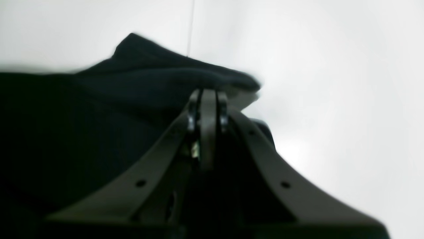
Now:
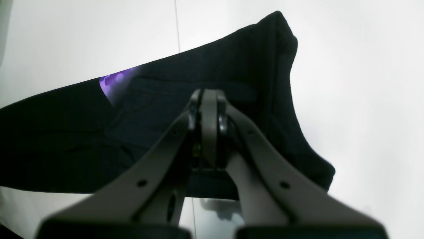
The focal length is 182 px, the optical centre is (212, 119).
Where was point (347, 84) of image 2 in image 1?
[340, 141]
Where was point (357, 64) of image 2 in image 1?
[353, 125]
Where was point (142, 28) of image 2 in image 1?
[147, 27]
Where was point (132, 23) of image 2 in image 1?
[135, 16]
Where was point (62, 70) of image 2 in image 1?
[33, 47]
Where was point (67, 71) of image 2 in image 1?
[40, 51]
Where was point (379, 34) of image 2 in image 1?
[377, 103]
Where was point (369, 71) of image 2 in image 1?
[360, 134]
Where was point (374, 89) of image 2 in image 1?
[361, 151]
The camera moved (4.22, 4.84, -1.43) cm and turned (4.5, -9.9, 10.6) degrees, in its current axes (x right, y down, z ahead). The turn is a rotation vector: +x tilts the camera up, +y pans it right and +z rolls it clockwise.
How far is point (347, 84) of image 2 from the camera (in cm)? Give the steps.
In image 1: (340, 141)
Lens distortion: small
With the camera's turn undone = (340, 141) rotated by (-4.5, 9.9, -10.6) degrees = (399, 129)
Disparity in x = 399 - 347 = 52 px
Pixels from centre = 399 - 212 = 187 px
Depth = (focal length × move right - pixels from centre × move ahead) / disparity = (182 × 4.22 - 187 × (-1.43)) / 52 = (768.04 - (-267.41)) / 52 = 1035.45 / 52 = 19.9 cm
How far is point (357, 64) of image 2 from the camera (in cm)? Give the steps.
In image 1: (353, 125)
Lens distortion: small
With the camera's turn undone = (353, 125) rotated by (-4.5, 9.9, -10.6) degrees = (411, 108)
Disparity in x = 411 - 357 = 54 px
Pixels from centre = 411 - 212 = 199 px
Depth = (focal length × move right - pixels from centre × move ahead) / disparity = (182 × 4.22 - 199 × (-1.43)) / 54 = (768.04 - (-284.57)) / 54 = 1052.61 / 54 = 19.5 cm
